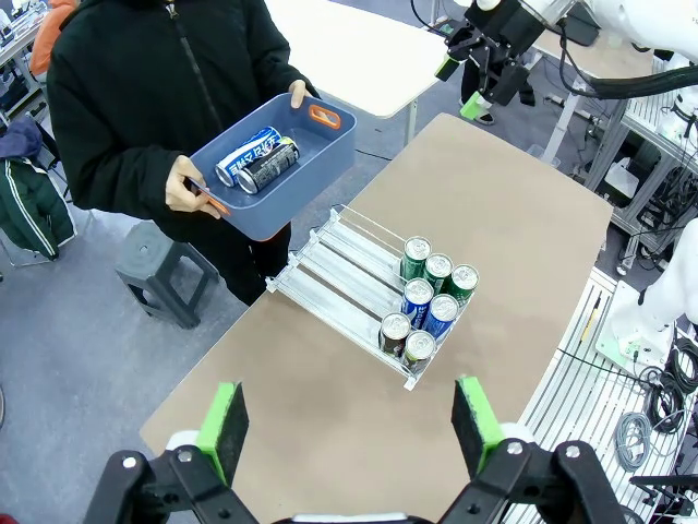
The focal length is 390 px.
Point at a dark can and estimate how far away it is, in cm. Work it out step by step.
Pixel: (265, 169)
Endpoints: (241, 187), (296, 146)
Apparent span = √((296 − 241)² + (187 − 146)²) = 69 px
Physical span ≈ 12.6 cm
Depth = focal length × physical span ÷ apparent span = 390 × 12.6 ÷ 69 = 71.2 cm
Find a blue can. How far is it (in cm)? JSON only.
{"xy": [418, 295], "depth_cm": 68.1}
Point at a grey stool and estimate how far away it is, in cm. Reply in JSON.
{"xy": [148, 259], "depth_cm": 146.1}
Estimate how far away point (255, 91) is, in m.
0.781
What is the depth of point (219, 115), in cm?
74.6
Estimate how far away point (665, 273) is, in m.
0.697
